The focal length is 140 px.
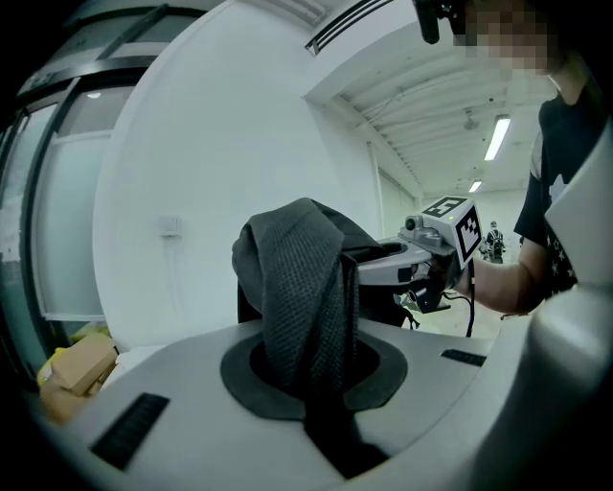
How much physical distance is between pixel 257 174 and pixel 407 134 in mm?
2351

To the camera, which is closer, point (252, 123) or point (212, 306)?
point (212, 306)

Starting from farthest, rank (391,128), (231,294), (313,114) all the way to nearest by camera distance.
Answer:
(391,128)
(313,114)
(231,294)

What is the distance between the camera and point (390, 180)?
8.575 feet

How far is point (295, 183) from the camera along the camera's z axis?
90.6 centimetres

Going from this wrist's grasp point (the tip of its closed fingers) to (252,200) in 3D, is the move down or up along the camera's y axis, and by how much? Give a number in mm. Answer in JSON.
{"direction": "up", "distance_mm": 288}

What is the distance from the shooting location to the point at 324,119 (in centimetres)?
109.9

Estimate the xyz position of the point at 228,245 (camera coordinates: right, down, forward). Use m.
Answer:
(-0.386, 0.001, 0.650)

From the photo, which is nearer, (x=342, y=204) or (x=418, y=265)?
(x=418, y=265)

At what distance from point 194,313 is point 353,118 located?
2122 millimetres

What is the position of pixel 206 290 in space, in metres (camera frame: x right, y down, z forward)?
(-0.469, 0.210, 0.572)

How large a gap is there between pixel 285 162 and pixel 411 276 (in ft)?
3.095

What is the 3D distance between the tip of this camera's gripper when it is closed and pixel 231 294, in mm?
690

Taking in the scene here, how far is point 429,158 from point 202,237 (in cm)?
370.8

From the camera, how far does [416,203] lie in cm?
423.2

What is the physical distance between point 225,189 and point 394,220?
9.622 ft

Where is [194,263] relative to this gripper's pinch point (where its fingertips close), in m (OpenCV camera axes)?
(-0.513, 0.029, 0.437)

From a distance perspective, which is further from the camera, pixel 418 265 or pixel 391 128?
pixel 391 128

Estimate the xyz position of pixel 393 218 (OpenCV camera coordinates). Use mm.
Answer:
(1681, -527, 2591)

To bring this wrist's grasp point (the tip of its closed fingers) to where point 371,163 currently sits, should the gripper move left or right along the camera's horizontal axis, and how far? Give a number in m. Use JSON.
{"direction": "right", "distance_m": 0.837}

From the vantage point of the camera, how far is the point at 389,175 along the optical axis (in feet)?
8.279

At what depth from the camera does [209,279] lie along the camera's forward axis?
58.5cm

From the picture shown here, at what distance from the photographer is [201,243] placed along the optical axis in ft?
1.869

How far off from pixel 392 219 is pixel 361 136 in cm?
164.0

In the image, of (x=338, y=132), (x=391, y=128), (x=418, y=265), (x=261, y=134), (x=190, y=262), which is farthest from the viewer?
(x=391, y=128)

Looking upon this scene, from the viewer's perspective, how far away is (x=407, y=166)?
2.584 metres

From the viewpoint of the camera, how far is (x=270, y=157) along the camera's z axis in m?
0.787
